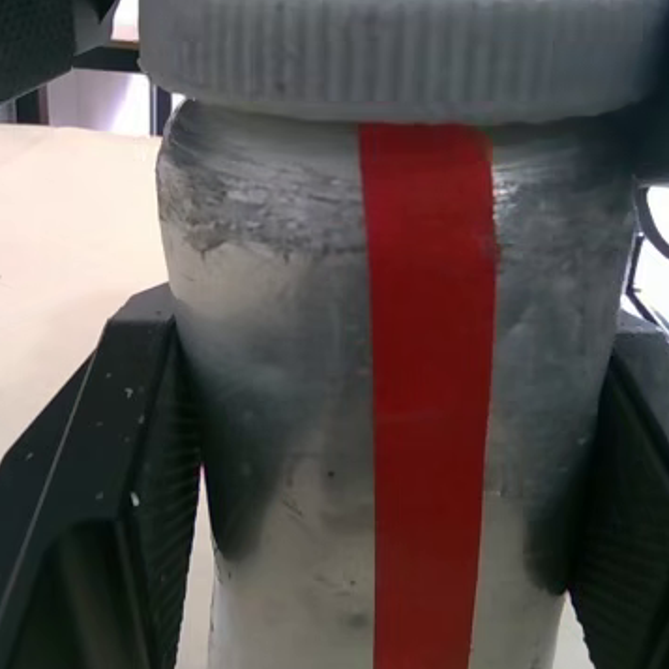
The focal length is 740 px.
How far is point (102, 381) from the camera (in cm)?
7.2
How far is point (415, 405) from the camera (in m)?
0.063
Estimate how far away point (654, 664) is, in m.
0.064
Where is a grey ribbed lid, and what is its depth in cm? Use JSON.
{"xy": [310, 40], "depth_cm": 5.6}
